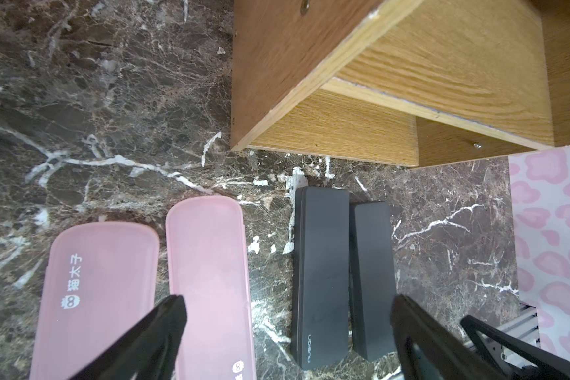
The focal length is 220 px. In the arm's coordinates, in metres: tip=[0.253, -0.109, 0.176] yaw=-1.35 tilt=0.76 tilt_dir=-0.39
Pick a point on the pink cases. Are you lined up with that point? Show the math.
Pink cases: at (211, 258)
Going straight down, the gripper lands at: (217, 253)
Gap right in the picture ≈ -0.005 m
Gap up in the picture ≈ -0.004 m
Picture right, in the arm's axes = (cos(yaw), sin(yaw)) = (cos(-1.35), sin(-1.35)) = (0.219, -0.976)
Picture up, in the arm's axes = (-sin(yaw), cos(yaw)) = (0.976, 0.219)
Move = gap right * picture right + gap up * picture up = -0.005 * (0.219, -0.976) + (-0.004) * (0.976, 0.219) = (-0.005, 0.004) m
Goal = tip + move = (0.253, -0.109) + (-0.005, 0.004) = (0.248, -0.105) m
Distance to move = sqrt((-0.005)^2 + 0.004^2) = 0.006 m
Lined up (within 0.02 m)? 0.006 < 0.02, so yes
